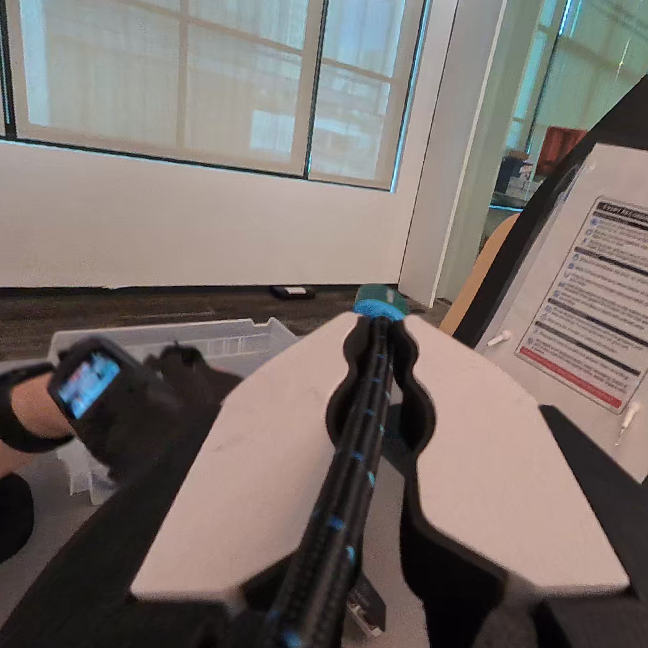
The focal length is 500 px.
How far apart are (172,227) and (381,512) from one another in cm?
274.3

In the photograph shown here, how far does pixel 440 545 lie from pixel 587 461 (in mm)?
30

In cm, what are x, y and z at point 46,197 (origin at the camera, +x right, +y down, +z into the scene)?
(-132.5, -60.0, 268.8)

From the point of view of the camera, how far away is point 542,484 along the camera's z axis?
2.88 inches

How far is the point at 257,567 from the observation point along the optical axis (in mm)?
67

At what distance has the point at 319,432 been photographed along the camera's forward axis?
0.09 metres

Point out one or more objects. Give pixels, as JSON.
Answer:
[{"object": "clear plastic bin", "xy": [205, 334]}, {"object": "green-sleeved HDMI plug", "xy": [379, 298]}]

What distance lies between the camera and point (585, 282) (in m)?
0.46

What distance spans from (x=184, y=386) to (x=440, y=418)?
0.26 m

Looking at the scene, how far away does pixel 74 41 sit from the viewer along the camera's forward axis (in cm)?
258.2

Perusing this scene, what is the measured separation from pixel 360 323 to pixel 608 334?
1.321ft

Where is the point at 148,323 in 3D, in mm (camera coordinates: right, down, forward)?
(-872, 17, 2720)

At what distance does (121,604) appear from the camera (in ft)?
0.21

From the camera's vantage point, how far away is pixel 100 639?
0.06 metres

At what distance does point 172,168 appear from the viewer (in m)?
2.92
